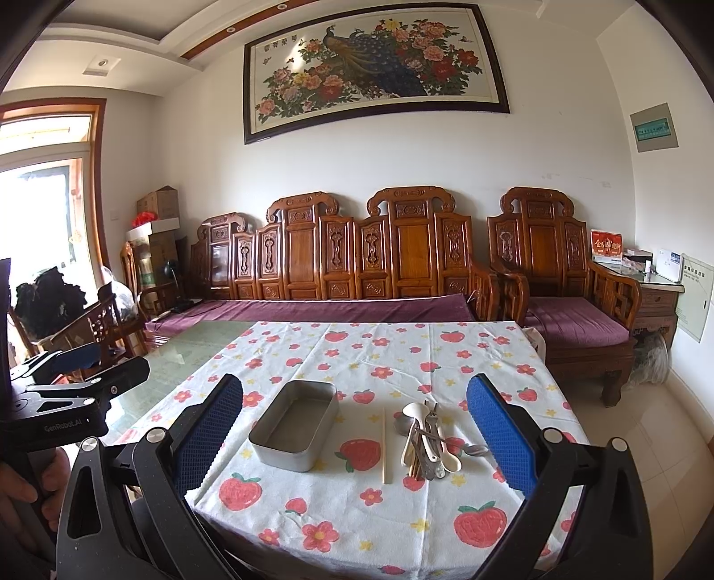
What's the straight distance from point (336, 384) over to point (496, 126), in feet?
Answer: 5.5 ft
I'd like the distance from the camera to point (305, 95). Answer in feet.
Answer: 4.8 ft
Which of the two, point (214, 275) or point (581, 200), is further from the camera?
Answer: point (214, 275)
